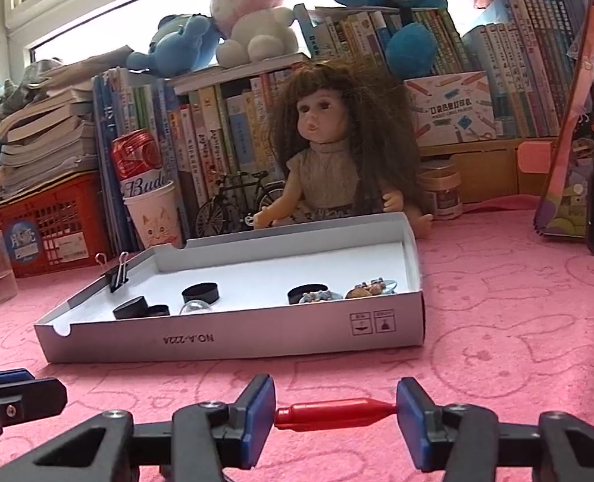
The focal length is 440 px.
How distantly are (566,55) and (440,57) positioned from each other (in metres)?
0.20

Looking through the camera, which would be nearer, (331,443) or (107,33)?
(331,443)

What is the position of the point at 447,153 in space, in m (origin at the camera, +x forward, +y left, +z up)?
(0.576, -0.204, 0.123)

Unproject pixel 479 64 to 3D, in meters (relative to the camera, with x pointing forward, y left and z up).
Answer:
(0.581, -0.262, 0.267)

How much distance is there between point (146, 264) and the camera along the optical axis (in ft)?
1.67

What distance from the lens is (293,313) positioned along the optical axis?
268 mm

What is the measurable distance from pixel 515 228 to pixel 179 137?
0.50 metres

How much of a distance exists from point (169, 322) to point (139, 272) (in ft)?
0.75

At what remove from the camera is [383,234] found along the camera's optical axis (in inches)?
18.65

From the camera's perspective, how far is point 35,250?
28.06 inches

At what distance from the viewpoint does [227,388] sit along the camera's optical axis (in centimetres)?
25.2

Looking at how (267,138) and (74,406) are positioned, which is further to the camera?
(267,138)

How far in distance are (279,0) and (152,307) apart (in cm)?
55.5

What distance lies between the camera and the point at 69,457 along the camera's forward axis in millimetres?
71

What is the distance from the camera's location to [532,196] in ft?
1.77

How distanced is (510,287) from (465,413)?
26.3cm

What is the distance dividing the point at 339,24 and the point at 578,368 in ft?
1.96

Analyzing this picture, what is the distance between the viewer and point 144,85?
0.66 m

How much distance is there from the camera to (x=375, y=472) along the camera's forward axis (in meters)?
0.17

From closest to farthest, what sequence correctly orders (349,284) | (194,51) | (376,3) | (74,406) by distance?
(74,406) < (349,284) < (376,3) < (194,51)

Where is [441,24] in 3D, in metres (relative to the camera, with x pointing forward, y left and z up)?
(0.590, -0.209, 0.333)

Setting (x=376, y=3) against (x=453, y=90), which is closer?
(x=453, y=90)

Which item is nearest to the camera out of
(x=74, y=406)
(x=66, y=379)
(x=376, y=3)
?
(x=74, y=406)
